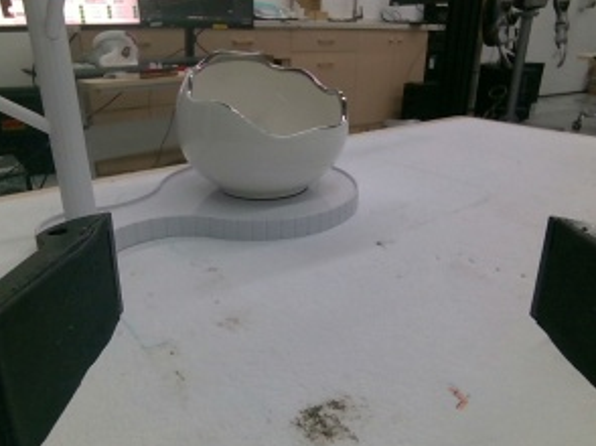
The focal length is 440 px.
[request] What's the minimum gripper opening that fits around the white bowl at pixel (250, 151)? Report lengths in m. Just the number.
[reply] 0.125
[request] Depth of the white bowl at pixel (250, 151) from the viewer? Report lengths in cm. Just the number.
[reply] 30.2
